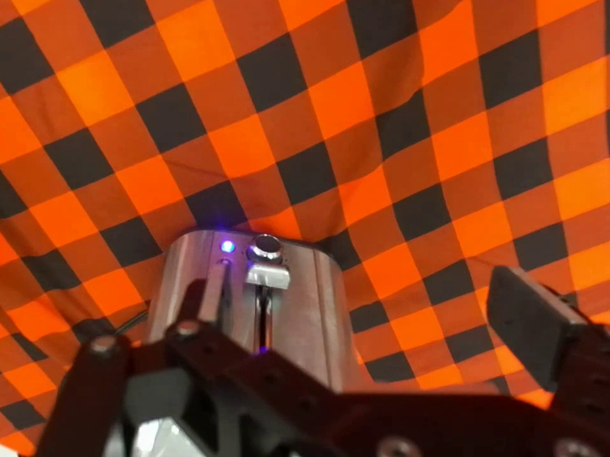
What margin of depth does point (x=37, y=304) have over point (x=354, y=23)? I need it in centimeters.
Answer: 8.8 cm
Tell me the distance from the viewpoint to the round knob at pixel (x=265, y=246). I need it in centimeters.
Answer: 33.4 cm
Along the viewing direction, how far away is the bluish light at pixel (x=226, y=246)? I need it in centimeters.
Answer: 34.1 cm
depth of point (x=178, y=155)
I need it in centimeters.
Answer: 34.2 cm
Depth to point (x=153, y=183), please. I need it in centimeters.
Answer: 35.1 cm
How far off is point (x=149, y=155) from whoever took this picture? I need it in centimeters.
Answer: 34.0 cm
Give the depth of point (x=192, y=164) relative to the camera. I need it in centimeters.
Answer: 34.6 cm
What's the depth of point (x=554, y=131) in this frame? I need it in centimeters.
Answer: 35.5 cm
